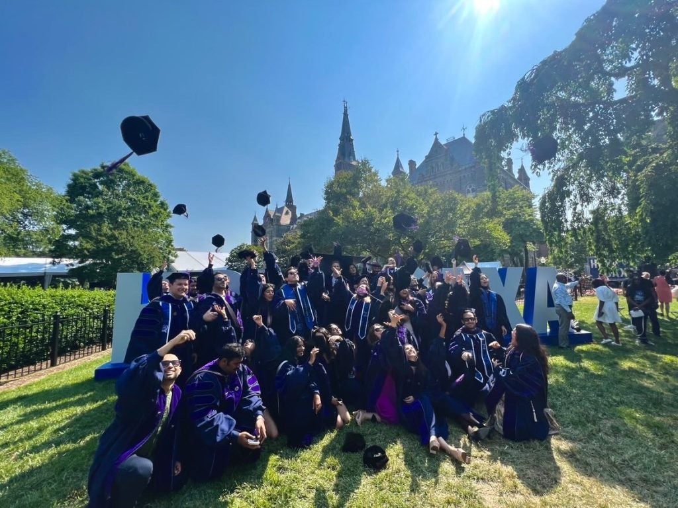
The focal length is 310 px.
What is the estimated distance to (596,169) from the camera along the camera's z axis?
10062 mm

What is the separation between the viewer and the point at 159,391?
276cm

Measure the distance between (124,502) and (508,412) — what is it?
4025mm

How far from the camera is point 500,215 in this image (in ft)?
104

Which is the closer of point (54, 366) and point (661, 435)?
point (661, 435)

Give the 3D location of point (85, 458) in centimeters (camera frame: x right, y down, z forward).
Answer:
(-284, 228, 347)

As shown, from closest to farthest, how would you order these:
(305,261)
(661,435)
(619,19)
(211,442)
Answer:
(211,442) < (661,435) < (305,261) < (619,19)

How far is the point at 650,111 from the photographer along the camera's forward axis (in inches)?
363

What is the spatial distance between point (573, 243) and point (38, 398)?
16.4m

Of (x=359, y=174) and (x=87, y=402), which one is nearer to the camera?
(x=87, y=402)

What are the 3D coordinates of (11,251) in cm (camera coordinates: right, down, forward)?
(-2849, -20, 2703)

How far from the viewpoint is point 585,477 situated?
309 centimetres

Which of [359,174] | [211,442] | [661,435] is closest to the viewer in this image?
[211,442]

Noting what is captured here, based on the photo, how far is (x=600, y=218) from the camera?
11273 millimetres

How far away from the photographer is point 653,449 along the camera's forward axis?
3529mm

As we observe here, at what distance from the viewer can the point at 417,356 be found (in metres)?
4.21

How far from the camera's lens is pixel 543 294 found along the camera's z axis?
8.05 m

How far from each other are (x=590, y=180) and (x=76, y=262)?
33.4m

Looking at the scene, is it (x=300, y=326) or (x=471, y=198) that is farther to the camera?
(x=471, y=198)

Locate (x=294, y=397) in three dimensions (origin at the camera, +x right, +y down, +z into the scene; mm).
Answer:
(-543, 1769, 3834)

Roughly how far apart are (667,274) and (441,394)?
25.2 metres

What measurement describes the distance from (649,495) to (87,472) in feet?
17.9

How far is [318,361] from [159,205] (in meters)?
34.3
